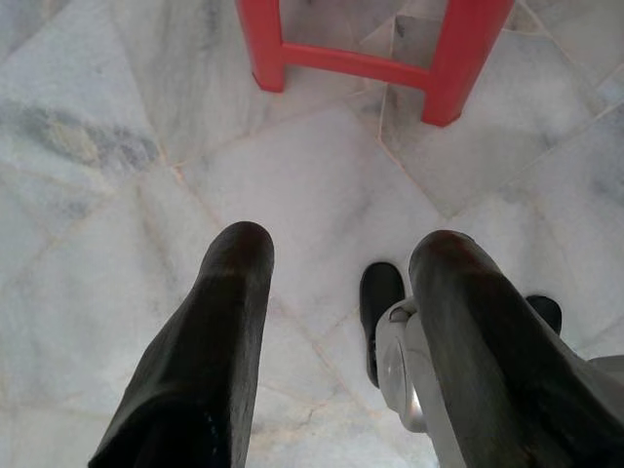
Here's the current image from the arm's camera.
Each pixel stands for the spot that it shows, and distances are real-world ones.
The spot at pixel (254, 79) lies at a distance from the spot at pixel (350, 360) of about 0.489 m.
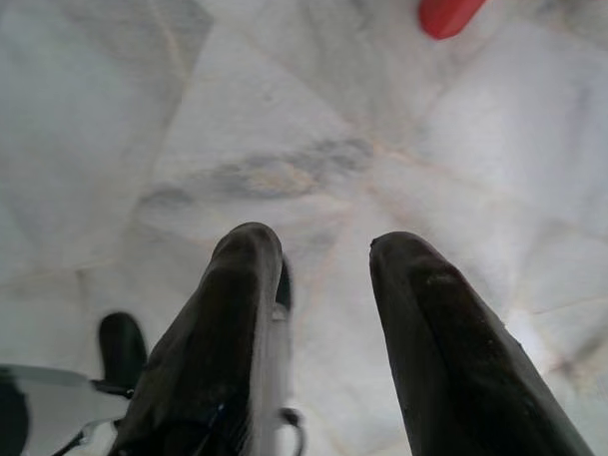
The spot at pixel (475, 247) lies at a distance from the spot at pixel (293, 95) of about 0.387 m.
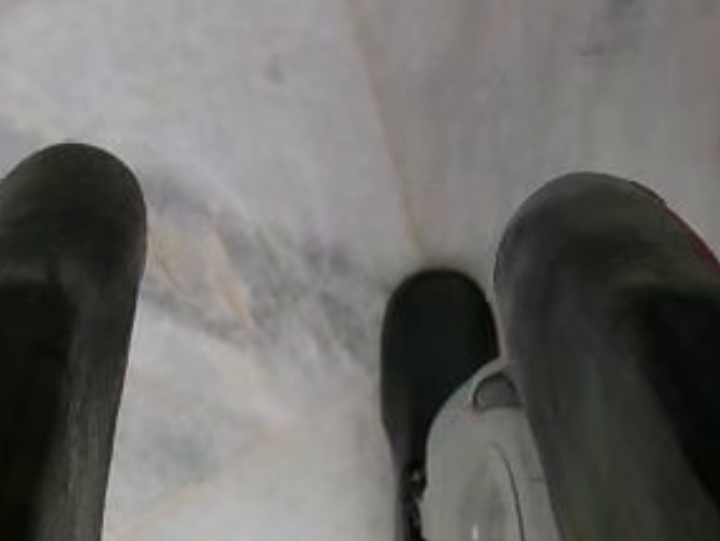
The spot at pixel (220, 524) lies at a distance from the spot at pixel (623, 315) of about 0.607 m.
